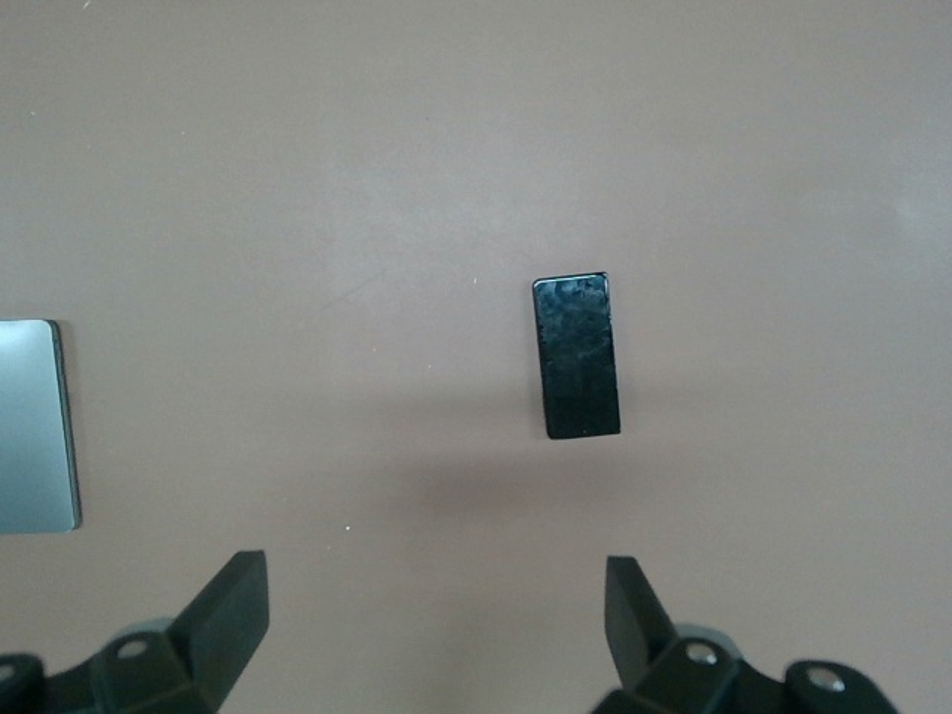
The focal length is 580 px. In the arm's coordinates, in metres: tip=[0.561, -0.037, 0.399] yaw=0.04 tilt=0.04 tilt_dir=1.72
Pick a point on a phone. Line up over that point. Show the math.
Phone: pixel (573, 308)
Where the gripper would land: (466, 387)
Offset right in the picture ≈ 0.103 m
Offset up in the picture ≈ 0.075 m
Picture right, in the arm's axes = (cos(yaw), sin(yaw)) = (cos(0.04), sin(0.04)) = (0.999, 0.040)
Picture up, in the arm's axes = (-sin(yaw), cos(yaw)) = (-0.040, 0.999)
Move = offset right * picture right + offset up * picture up = 0.103 * (0.999, 0.040) + 0.075 * (-0.040, 0.999) = (0.100, 0.079) m
Target = tip + move = (0.561, -0.037) + (0.100, 0.079) = (0.661, 0.042) m
Distance to move = sqrt(0.100^2 + 0.079^2) = 0.127 m
Already lined up (within 0.02 m)? 0.127 >= 0.02, so no
